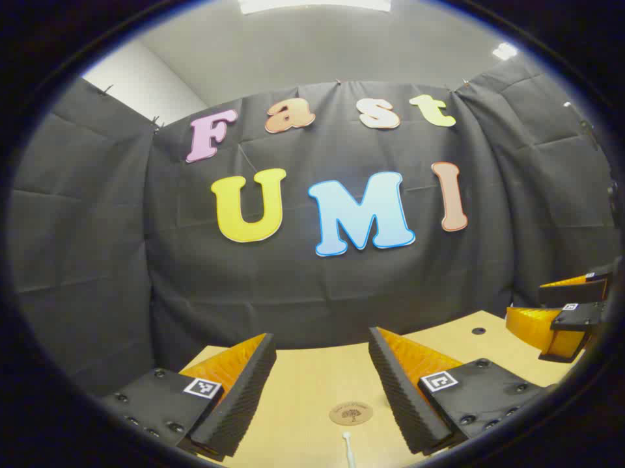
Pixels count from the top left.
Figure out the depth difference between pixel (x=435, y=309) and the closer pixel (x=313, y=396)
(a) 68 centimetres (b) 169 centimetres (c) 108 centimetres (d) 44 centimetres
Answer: d
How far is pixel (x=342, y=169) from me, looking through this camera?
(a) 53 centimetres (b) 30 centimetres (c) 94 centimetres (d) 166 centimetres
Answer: c
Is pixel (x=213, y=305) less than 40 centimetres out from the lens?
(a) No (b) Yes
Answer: a
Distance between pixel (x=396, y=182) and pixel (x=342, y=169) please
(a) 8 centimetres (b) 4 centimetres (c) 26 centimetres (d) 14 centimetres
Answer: c
